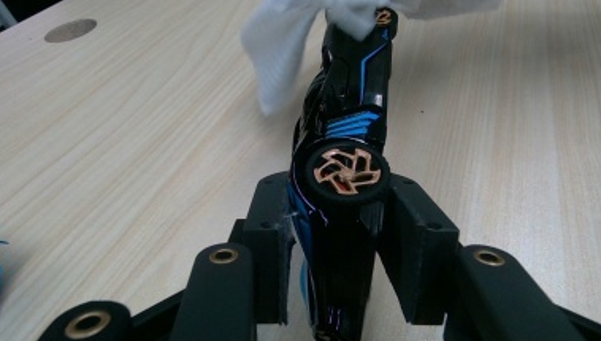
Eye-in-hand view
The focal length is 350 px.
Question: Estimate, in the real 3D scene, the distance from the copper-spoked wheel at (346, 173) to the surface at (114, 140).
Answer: 182 mm.

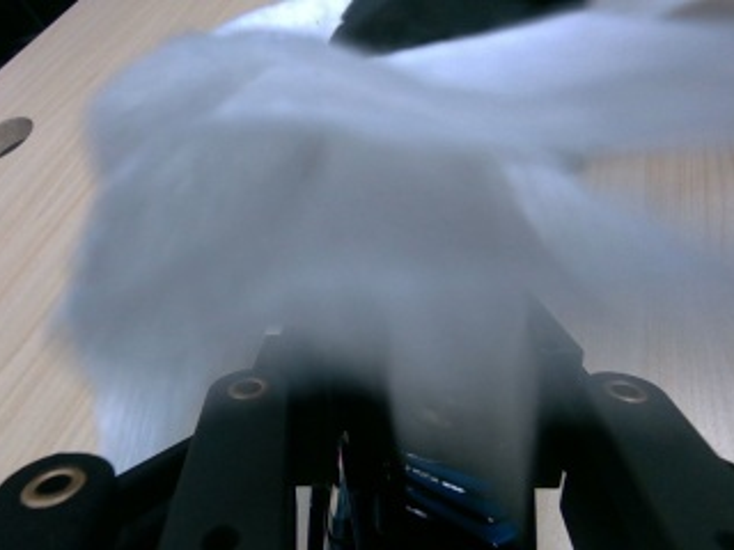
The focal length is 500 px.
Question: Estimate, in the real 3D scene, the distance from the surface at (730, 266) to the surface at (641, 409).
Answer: 158 mm.

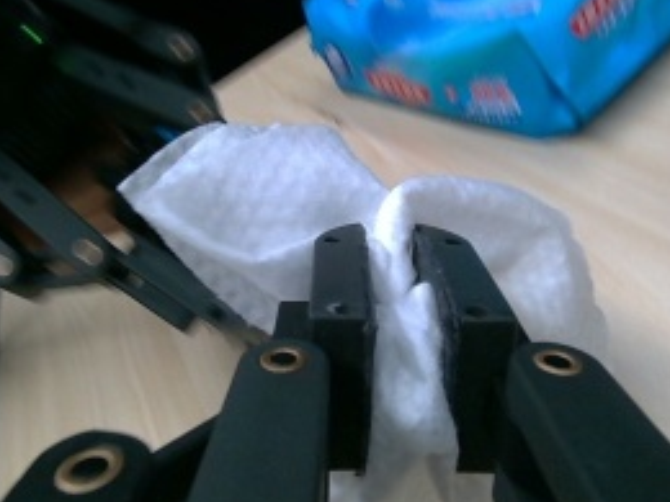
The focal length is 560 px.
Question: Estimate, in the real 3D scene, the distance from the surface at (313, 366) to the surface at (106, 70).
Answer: 122 mm.

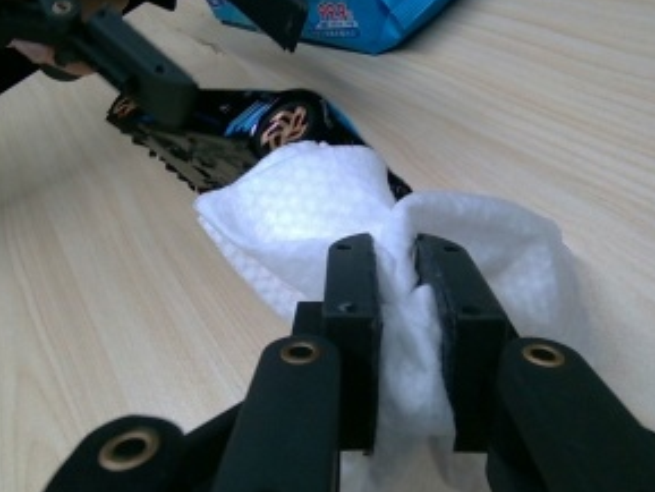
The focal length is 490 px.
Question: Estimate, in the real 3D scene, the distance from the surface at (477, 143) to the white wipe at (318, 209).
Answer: 124 mm.

